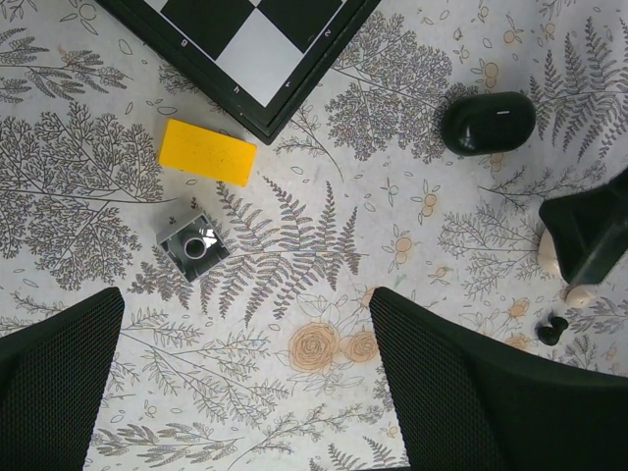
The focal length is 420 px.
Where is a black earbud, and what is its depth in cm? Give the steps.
Position in the image: (548, 333)
Edge pixels: (540, 340), (563, 318)
Size in the image = sqrt((563 - 540)^2 + (340 - 318)^2) = 32 px
Actual size: about 2.7 cm
Depth = focal length * actual size / size in the image = 420 * 2.7 / 32 = 35.4 cm
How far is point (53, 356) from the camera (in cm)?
9.6
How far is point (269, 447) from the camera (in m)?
0.322
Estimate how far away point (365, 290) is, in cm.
30.7
